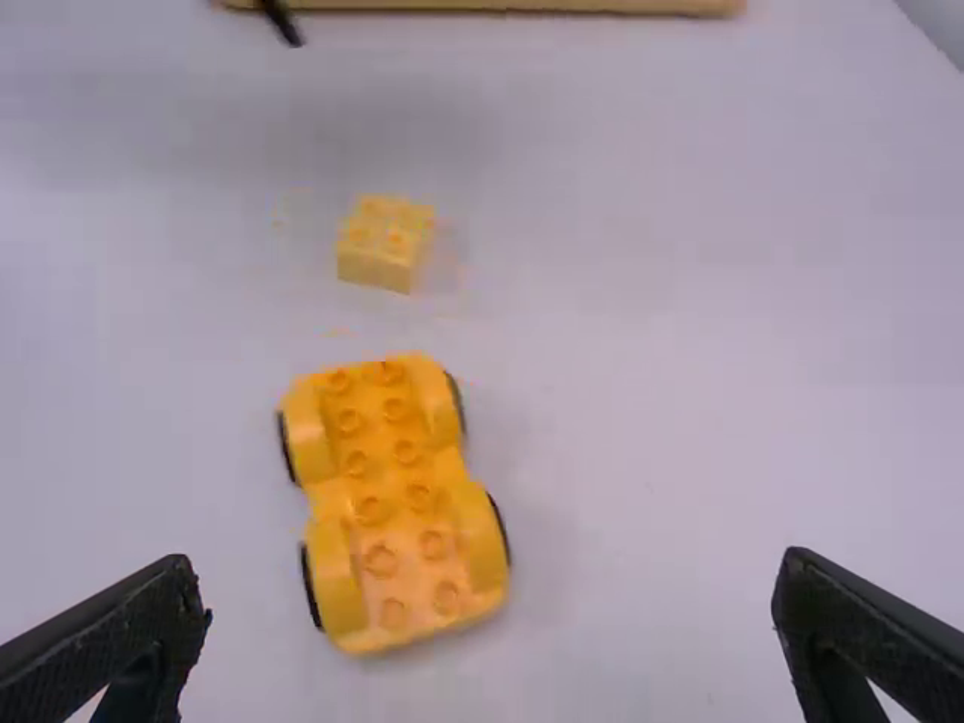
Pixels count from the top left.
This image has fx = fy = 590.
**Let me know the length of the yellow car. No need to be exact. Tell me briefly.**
Somewhere around 9 cm.

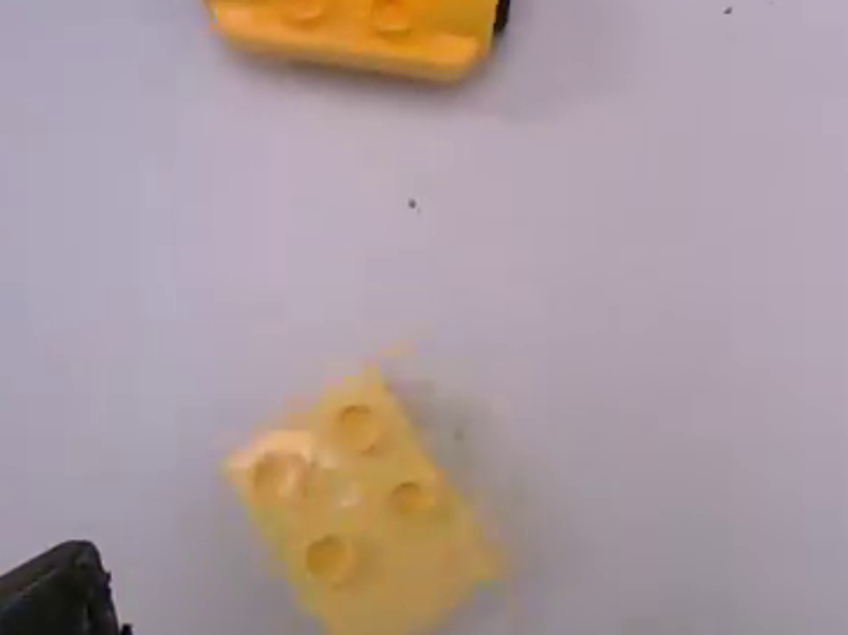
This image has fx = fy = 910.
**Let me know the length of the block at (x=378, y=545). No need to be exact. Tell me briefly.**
Somewhere around 5 cm.

